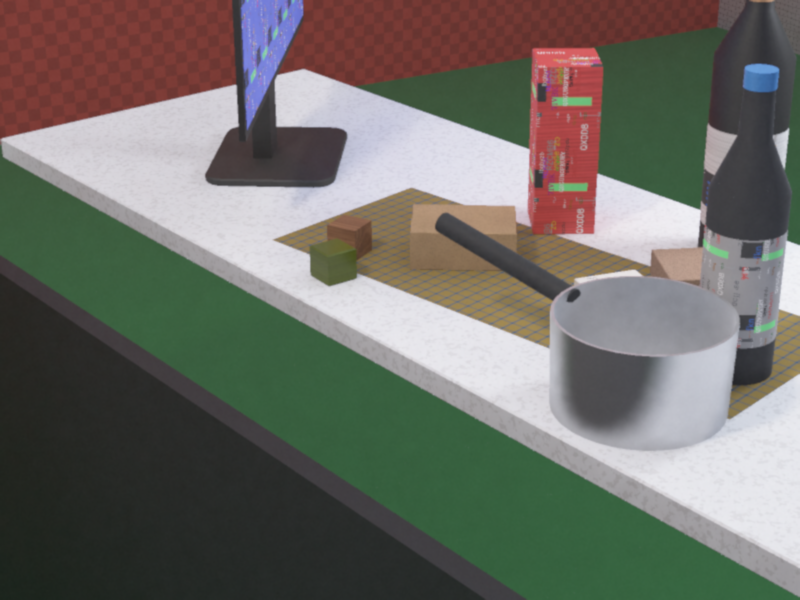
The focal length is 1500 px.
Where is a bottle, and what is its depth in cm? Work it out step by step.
Location: (750, 228)
Opposite edges: (732, 384), (761, 64)
Size in pixels = sqrt((761 - 732)^2 + (384 - 64)^2) = 321 px
Real size ≈ 30.5 cm
Depth = focal length * real size / size in pixels = 1500 * 30.5 / 321 = 142.5 cm
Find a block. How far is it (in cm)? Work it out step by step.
Location: (352, 233)
Opposite edges: (327, 237), (371, 237)
Size in pixels = 371 - 327 = 44 px
Real size ≈ 5.1 cm
Depth = focal length * real size / size in pixels = 1500 * 5.1 / 44 = 173.9 cm
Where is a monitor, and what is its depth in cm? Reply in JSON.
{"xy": [255, 81], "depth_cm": 178.8}
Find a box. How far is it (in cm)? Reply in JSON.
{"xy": [449, 253], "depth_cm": 168.1}
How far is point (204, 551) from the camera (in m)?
1.257
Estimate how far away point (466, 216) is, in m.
1.714
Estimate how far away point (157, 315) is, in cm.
321.7
